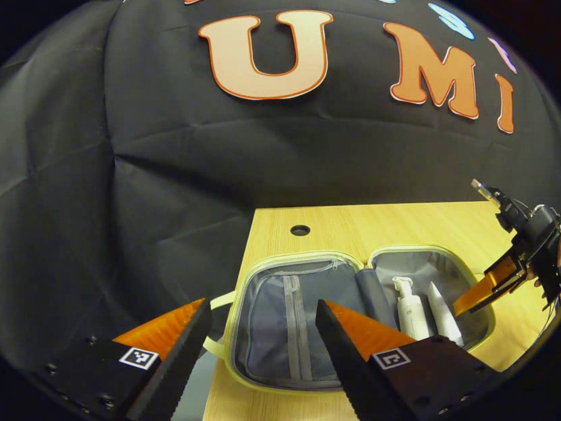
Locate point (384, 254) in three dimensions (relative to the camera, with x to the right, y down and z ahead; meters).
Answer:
(0.232, 0.108, 0.429)

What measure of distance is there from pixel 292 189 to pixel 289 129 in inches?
8.94

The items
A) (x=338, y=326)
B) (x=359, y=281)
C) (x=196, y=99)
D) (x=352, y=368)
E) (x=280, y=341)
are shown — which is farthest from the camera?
(x=196, y=99)

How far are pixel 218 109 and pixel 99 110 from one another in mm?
394

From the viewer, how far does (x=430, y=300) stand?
31.8cm

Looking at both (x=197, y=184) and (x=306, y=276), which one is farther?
(x=197, y=184)

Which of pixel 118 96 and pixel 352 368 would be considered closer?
pixel 352 368

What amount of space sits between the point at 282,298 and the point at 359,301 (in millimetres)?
139

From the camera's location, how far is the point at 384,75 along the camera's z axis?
16.42 inches

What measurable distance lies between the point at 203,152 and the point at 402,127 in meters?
0.59

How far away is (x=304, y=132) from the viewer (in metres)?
0.55

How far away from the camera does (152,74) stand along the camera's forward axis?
39.4 cm

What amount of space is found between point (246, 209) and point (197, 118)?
15.64 inches

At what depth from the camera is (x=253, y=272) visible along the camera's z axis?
1.288ft

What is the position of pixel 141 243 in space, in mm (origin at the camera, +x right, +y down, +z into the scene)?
(-483, 128, 636)

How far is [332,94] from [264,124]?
0.20 metres

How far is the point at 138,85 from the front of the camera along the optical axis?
40.5cm

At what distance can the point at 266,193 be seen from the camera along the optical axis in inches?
27.81

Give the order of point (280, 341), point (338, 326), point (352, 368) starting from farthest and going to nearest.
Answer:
point (280, 341), point (338, 326), point (352, 368)

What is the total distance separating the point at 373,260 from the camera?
16.56 inches

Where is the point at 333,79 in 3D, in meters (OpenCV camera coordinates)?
(0.141, -0.372, 0.440)

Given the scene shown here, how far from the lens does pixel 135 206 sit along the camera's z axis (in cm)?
59.6
